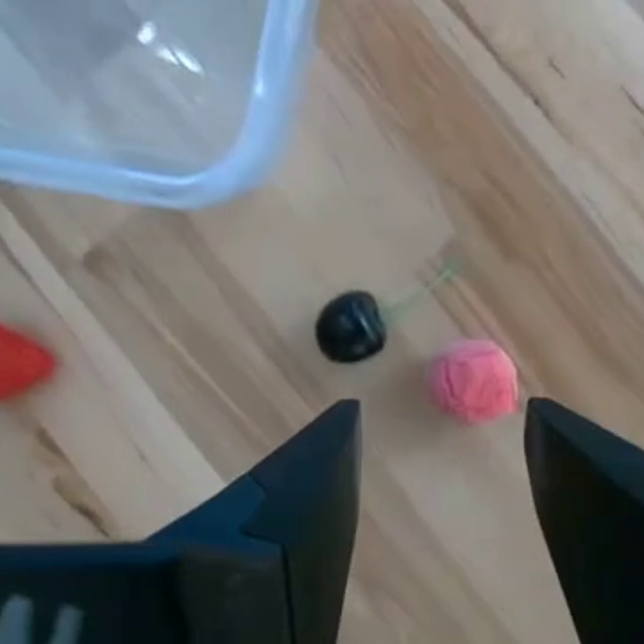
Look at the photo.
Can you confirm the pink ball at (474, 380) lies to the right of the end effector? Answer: Yes.
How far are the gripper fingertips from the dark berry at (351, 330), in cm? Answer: 9 cm.
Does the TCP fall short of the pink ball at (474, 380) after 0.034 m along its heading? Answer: Yes.
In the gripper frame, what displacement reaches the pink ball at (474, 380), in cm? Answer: 2 cm to the right; 3 cm down; 8 cm forward.
